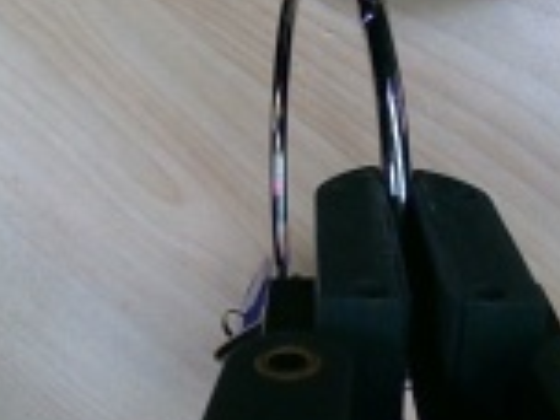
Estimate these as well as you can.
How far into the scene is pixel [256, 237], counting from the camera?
Roughly 279 mm
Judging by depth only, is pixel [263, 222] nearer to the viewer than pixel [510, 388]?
No
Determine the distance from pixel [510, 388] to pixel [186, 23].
Roughly 218 mm
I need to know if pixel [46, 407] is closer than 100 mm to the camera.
No
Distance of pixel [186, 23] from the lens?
Roughly 273 mm
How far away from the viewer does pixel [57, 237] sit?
Roughly 278 mm
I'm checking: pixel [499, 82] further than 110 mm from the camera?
Yes
